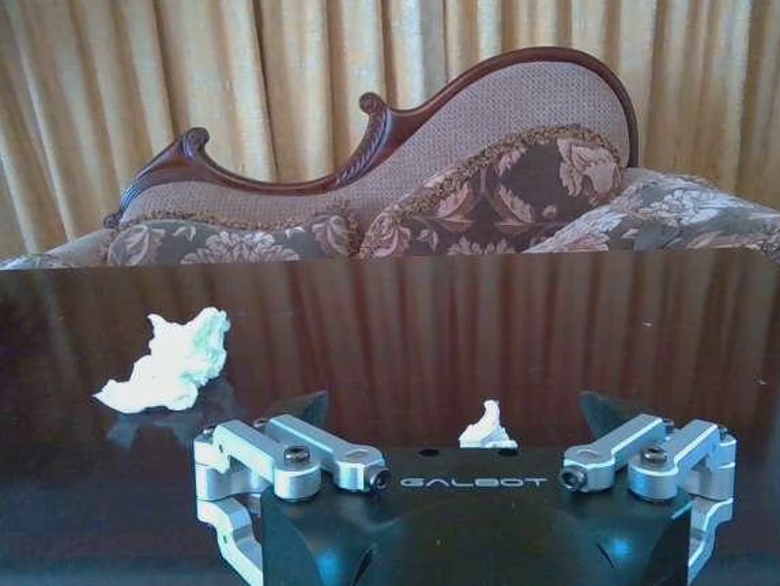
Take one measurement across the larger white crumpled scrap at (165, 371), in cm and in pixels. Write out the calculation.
Physical span ≈ 6.7 cm
Opposite edges: (139, 411), (210, 306)
Apparent span = √((210 − 139)² + (411 − 306)²) = 127 px
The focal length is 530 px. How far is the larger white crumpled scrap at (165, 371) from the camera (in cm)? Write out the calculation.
Depth = focal length × physical span ÷ apparent span = 530 × 6.7 ÷ 127 = 28.0 cm
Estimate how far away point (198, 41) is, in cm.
206.4
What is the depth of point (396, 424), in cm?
27.1
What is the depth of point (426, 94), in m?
2.050
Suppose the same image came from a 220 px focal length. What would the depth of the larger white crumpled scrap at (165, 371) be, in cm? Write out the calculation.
Depth = focal length × physical span ÷ apparent span = 220 × 6.7 ÷ 127 = 11.6 cm
